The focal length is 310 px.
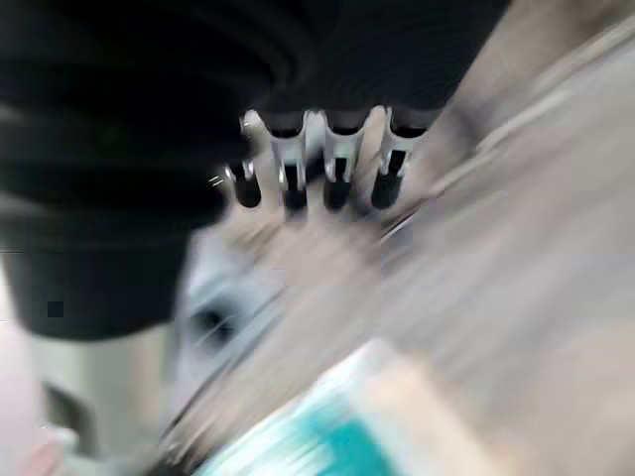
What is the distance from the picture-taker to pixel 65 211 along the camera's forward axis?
5.1 centimetres

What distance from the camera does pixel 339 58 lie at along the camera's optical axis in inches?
2.56

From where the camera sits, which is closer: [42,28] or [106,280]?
[42,28]

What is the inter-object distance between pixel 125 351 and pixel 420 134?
0.11 m

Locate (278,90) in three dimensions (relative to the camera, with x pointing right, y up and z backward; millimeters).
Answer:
(-5, 35, -68)

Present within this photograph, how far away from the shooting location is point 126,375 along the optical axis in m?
0.08

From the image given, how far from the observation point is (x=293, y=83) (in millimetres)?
69

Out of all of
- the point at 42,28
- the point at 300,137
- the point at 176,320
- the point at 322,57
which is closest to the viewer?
the point at 42,28

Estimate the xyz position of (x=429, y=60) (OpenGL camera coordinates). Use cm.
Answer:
(2.8, 4.2, -6.8)

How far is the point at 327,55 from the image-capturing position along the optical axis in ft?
0.21

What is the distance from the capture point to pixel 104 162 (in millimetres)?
49

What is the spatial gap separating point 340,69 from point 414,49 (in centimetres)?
1.5

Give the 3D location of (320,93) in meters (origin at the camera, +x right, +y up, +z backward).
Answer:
(0.004, 0.038, -0.074)

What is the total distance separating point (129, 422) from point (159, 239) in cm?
6.3

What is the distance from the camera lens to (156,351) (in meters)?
0.09

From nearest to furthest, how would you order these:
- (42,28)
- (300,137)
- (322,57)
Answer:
(42,28) → (322,57) → (300,137)

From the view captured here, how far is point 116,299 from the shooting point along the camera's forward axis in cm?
7.0

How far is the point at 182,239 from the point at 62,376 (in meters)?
0.04

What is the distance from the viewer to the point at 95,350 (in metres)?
0.07

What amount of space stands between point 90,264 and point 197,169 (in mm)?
30

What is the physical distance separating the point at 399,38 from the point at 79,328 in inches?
3.61

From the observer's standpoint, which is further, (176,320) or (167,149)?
(176,320)
